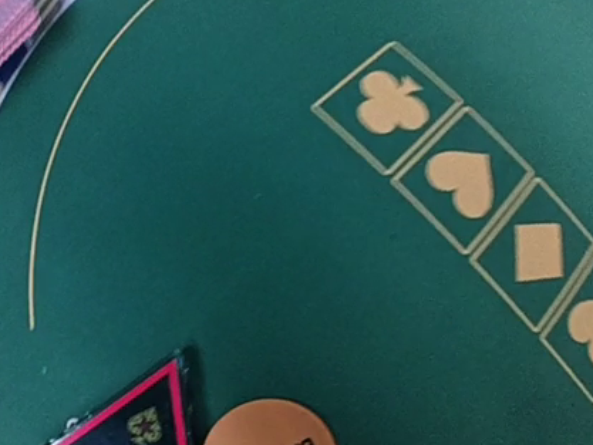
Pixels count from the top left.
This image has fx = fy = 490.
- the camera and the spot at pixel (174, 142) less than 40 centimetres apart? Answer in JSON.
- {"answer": true}
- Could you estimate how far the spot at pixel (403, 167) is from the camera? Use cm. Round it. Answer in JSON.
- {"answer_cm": 20}
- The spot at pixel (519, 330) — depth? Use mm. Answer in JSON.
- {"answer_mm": 185}
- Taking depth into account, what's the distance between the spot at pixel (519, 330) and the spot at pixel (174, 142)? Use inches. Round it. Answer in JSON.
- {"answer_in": 6}
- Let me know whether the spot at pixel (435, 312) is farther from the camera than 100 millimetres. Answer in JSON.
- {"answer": true}
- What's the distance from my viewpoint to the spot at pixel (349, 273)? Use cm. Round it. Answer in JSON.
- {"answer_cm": 18}
